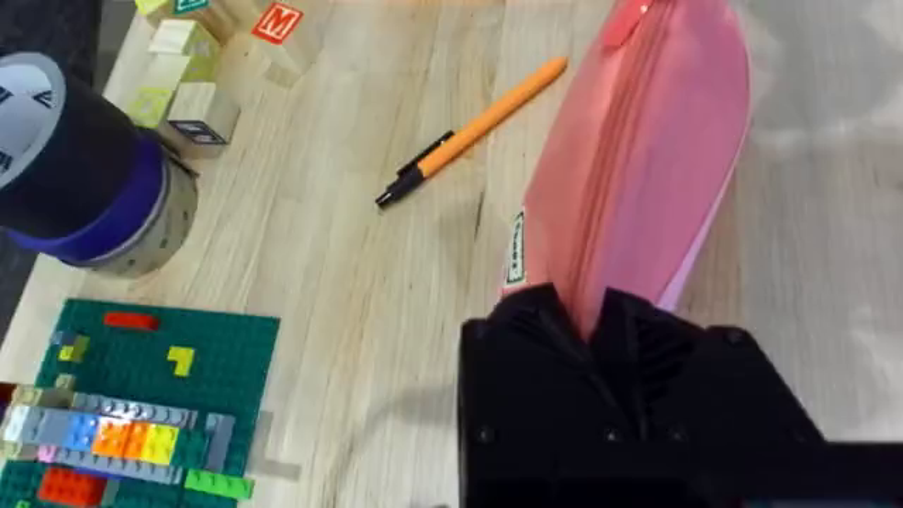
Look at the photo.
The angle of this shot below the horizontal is 67 degrees.
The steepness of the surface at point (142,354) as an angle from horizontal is 3 degrees.
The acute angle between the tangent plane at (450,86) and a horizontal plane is 0 degrees.
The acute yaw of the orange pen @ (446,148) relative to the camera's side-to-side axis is 35 degrees.
